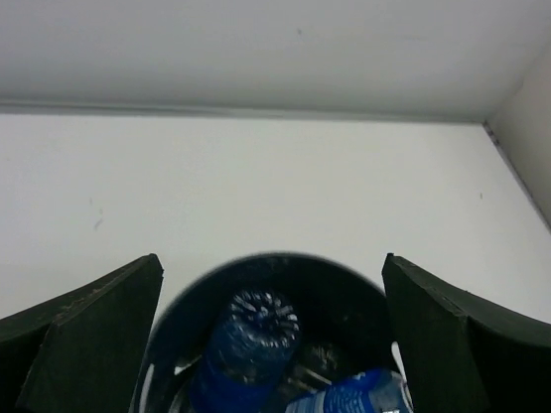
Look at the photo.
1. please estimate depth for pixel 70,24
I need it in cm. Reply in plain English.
Pixel 70,24 appears at a camera distance of 59.2 centimeters.
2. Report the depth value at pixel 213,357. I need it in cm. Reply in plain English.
Measured from the camera, pixel 213,357 is 29.4 centimeters away.
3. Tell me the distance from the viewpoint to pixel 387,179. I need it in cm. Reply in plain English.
The z-distance from the camera to pixel 387,179 is 68.5 centimeters.
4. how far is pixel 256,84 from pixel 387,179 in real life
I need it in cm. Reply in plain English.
Pixel 387,179 and pixel 256,84 sit about 29.4 centimeters from each other.
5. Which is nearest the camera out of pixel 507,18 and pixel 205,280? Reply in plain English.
Depth-wise, of pixel 507,18 and pixel 205,280, the nearer is pixel 205,280.
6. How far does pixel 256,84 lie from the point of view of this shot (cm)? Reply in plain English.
Seen from the camera, pixel 256,84 lies at a depth of 72.1 centimeters.
